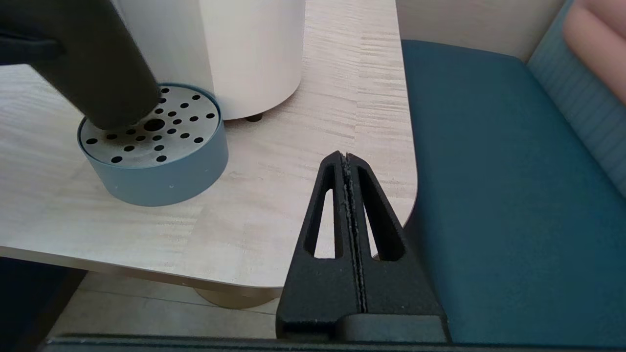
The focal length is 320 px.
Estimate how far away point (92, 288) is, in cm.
102.8
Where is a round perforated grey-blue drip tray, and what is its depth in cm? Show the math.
Position in the image: (159, 158)
Edges: (98, 174), (222, 122)
Span in pixels = √((222 - 98)² + (174 - 122)²) = 134 px
Physical span ≈ 11.2 cm
Depth = focal length · physical span / span in pixels = 320 · 11.2 / 134 = 26.7 cm
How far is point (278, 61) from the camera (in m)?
0.335
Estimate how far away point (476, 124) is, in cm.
89.4
